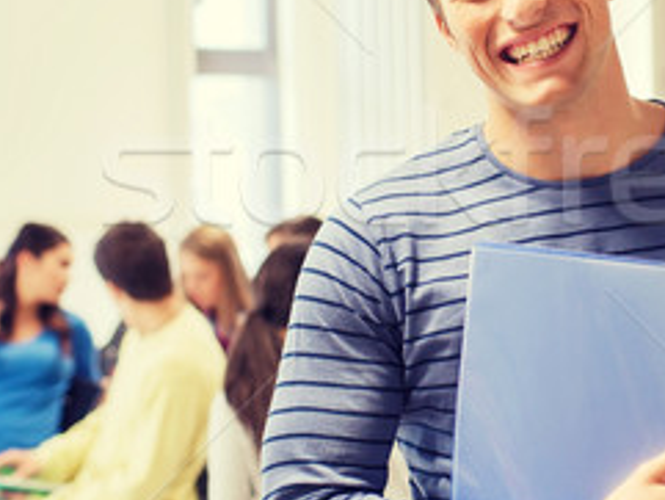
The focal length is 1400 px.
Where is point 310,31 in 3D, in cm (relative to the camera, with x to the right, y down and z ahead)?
(-12, -122, 783)

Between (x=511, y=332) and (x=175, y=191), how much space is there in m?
6.41

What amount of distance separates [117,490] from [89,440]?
453mm

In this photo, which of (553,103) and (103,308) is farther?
(103,308)

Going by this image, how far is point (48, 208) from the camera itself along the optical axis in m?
6.82

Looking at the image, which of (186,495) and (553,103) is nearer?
(553,103)

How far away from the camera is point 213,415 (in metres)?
3.08

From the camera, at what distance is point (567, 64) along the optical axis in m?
1.02

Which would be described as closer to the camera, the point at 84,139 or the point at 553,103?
the point at 553,103

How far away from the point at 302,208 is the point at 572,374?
737cm

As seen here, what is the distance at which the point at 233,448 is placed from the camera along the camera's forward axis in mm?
2997

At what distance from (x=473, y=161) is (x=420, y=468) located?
0.24 m

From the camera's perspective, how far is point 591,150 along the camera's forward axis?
3.47 ft

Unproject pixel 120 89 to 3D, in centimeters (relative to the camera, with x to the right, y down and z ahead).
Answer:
(-105, -80, 708)

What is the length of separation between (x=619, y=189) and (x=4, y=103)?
5896mm

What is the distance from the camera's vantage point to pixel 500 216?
3.50 ft

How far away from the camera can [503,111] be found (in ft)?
3.58

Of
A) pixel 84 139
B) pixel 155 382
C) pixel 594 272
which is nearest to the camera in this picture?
pixel 594 272

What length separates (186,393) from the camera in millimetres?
3423

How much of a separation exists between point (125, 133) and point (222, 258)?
115 inches

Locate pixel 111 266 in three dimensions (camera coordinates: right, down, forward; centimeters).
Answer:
(-55, 4, 361)

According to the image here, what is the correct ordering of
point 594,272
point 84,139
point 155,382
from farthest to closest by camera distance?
1. point 84,139
2. point 155,382
3. point 594,272

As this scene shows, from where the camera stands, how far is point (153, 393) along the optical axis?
11.2 feet
